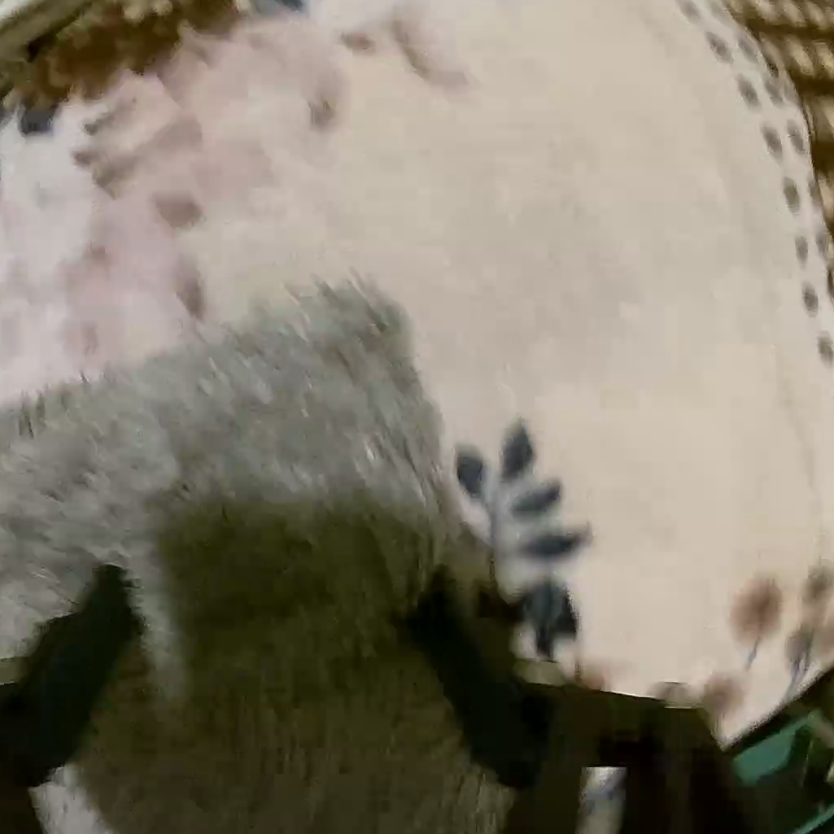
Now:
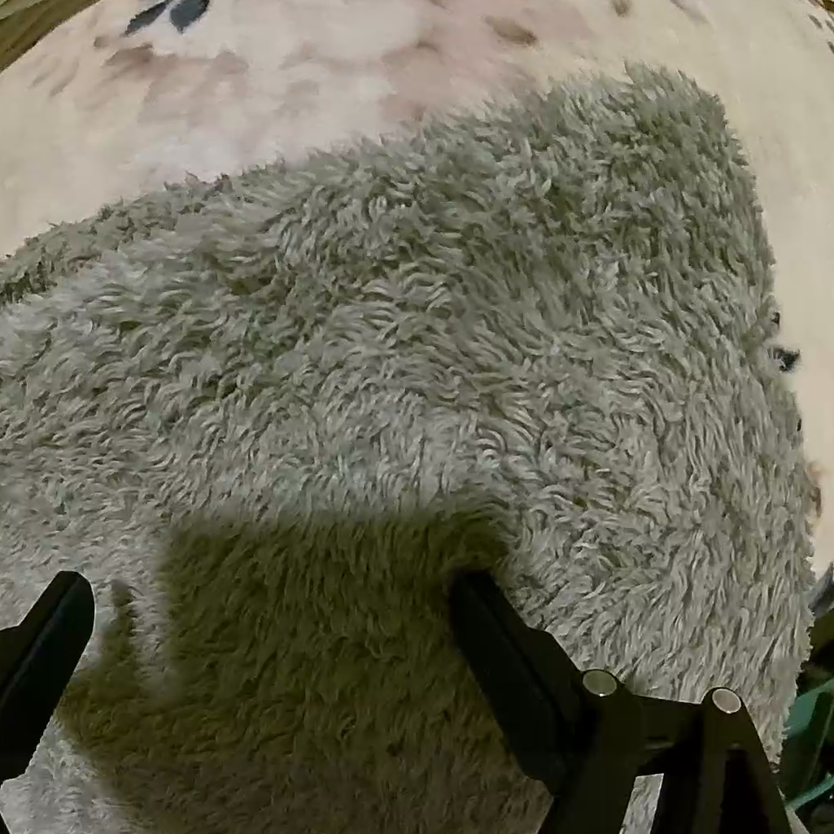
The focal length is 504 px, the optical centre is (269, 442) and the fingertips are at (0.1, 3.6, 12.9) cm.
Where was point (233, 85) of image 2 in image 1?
out of view
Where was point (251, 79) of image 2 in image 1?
out of view
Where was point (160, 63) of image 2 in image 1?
out of view
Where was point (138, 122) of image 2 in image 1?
out of view
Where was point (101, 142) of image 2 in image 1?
out of view
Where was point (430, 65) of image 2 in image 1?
[98, 280]
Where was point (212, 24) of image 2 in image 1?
out of view
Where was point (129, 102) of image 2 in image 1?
out of view
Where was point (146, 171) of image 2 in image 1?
out of view
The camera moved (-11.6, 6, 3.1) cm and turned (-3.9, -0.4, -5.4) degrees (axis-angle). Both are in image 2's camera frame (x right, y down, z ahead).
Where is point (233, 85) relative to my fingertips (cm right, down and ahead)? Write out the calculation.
In image 1: out of view, so can't triangulate
Depth: about 16.7 cm
Right of the camera: about -1.5 cm
Down from the camera: about -14.6 cm
From the fingertips = (right, down, depth) - fingertips = (-1.5, -14.6, 16.7) - (0.1, 3.6, 12.9) = (-1.6, -18.2, 3.8) cm
Would the fingertips close on that exact spot? no
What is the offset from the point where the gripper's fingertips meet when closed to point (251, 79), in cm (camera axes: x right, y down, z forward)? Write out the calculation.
In image 1: out of view, so can't triangulate
Depth: about 16.4 cm
Right of the camera: about -0.7 cm
Down from the camera: about -14.6 cm
From the fingertips = (right, down, depth) - fingertips = (-0.7, -14.6, 16.4) - (0.1, 3.6, 12.9) = (-0.8, -18.2, 3.5) cm
Would the fingertips close on that exact spot? no
